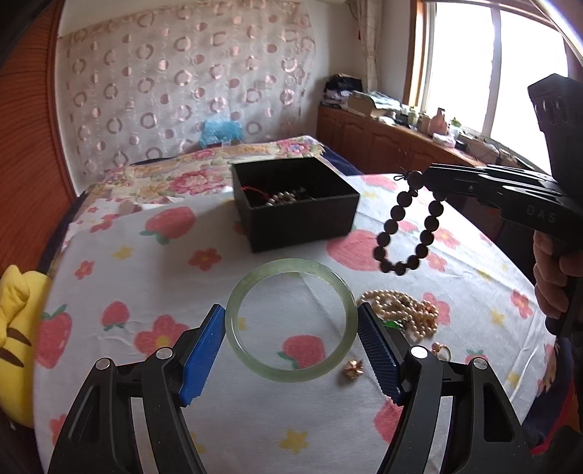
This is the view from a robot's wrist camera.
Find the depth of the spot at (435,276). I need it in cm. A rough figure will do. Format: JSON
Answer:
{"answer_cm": 23}
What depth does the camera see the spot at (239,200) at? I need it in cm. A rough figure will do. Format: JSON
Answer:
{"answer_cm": 26}
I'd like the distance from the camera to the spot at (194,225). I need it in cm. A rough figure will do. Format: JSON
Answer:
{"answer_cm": 28}
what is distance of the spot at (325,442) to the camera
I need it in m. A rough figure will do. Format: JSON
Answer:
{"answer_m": 0.11}
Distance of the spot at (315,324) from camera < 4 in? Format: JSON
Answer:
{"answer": false}
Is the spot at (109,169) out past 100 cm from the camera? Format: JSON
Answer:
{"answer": true}
